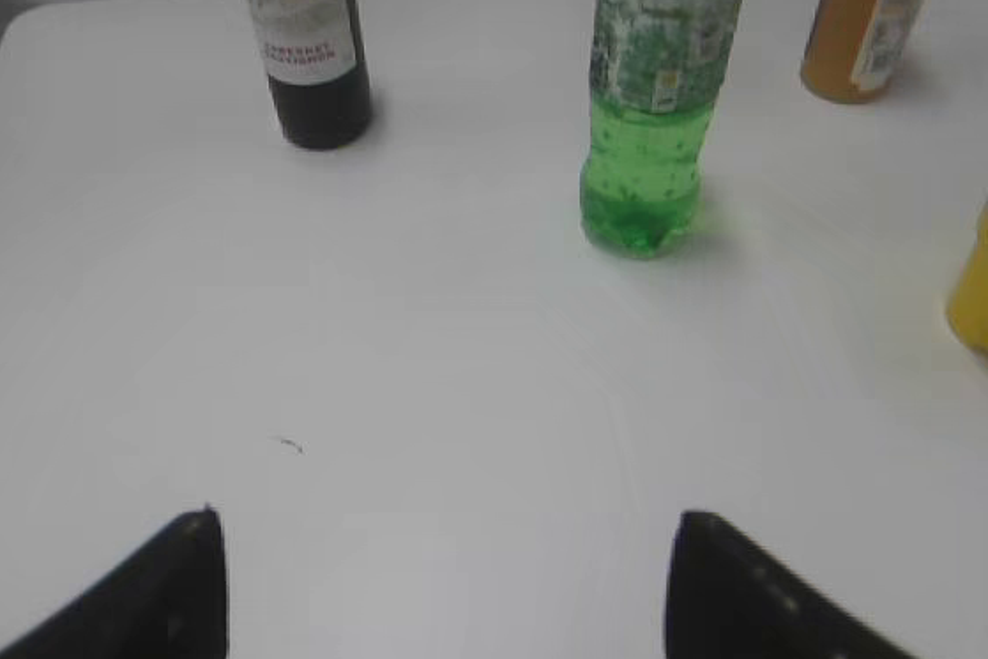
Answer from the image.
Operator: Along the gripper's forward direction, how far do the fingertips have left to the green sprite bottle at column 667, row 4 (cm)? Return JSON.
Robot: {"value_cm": 28.0}
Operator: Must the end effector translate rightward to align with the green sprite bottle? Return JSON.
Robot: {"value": true}
